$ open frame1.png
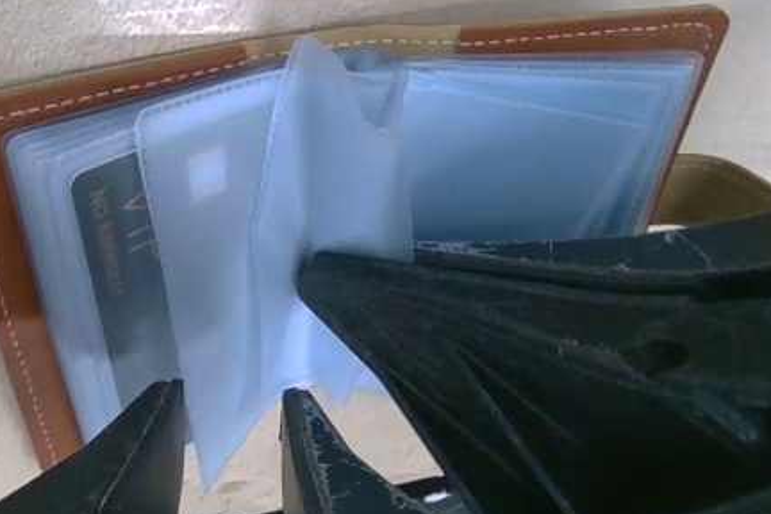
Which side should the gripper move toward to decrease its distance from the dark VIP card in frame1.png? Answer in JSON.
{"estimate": "left"}
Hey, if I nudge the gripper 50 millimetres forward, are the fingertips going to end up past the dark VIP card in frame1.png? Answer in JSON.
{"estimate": true}
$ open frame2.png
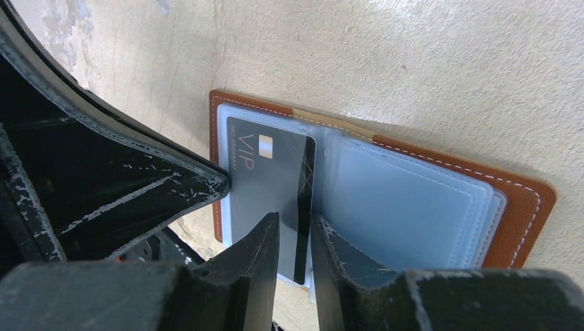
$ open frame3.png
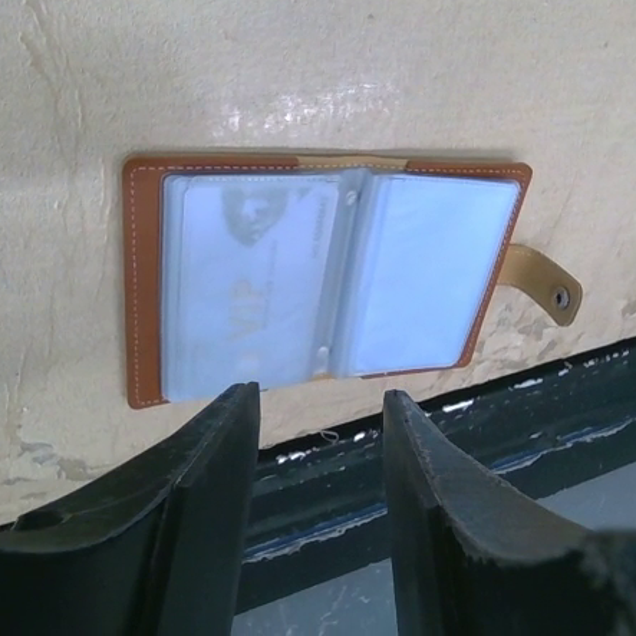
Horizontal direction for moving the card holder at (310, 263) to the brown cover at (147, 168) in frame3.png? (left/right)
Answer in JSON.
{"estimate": "left"}
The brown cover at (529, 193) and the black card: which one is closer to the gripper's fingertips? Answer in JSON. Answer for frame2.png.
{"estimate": "black card"}
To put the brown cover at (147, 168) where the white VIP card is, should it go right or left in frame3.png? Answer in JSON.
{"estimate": "right"}
